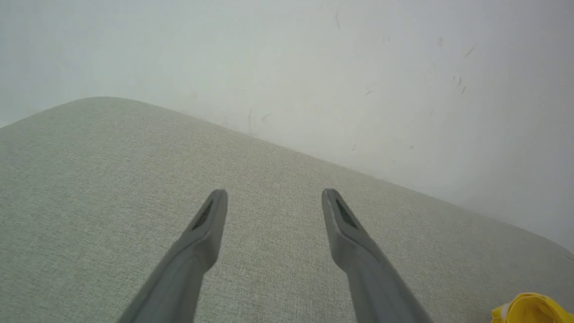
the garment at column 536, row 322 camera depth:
172 mm
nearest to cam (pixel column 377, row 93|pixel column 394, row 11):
Pixel column 394, row 11
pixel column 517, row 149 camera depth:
557 mm
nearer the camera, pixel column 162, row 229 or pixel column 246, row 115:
Pixel column 162, row 229
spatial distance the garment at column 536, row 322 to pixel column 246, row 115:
588 mm
